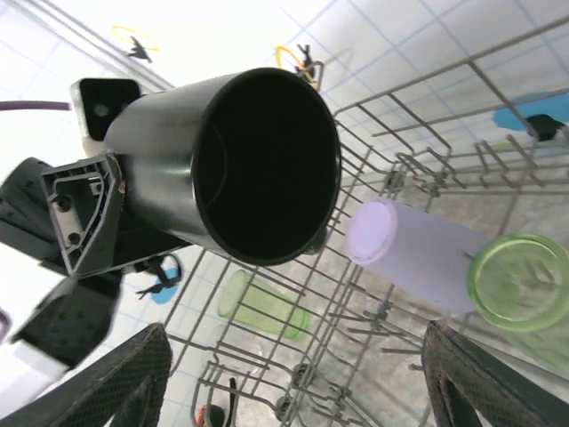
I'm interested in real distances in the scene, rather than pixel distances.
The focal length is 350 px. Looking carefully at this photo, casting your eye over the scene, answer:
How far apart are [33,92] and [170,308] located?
513 millimetres

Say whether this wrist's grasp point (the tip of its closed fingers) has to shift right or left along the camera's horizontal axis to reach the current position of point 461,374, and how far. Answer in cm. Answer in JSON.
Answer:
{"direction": "right", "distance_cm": 3.5}

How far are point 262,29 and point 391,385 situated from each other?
1.590ft

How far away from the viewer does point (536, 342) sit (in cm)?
20.4

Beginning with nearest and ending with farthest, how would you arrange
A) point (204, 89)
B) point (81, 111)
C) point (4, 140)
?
point (204, 89), point (81, 111), point (4, 140)

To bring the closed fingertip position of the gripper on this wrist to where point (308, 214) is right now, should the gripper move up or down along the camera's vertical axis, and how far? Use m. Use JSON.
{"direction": "up", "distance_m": 0.034}

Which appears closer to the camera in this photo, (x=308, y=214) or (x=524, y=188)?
(x=308, y=214)

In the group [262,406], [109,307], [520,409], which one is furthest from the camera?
[262,406]

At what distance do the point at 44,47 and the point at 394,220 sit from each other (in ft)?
2.510

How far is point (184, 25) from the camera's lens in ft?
1.779

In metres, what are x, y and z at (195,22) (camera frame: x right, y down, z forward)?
(-0.142, -0.292, 0.527)

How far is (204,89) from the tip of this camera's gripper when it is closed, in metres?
0.092

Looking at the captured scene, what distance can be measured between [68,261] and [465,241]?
28.7 centimetres

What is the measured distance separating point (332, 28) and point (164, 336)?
42.6 cm

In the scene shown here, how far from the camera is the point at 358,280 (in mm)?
543

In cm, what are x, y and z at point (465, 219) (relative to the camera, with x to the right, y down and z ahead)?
(22.3, 0.7, 43.5)

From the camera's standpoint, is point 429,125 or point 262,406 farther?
point 262,406

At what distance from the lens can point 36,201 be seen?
0.865 feet

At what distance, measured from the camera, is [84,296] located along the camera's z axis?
28.4 cm

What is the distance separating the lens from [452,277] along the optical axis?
292 mm

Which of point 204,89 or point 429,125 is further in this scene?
point 429,125

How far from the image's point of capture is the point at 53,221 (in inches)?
7.80

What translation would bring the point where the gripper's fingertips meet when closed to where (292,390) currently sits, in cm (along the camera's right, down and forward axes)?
(0.6, 23.7, 43.9)

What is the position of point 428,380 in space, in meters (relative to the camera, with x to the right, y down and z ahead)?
(0.037, 0.044, 0.091)

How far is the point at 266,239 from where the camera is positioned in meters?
0.165

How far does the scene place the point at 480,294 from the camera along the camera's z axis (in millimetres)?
229

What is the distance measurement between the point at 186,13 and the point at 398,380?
0.577 metres
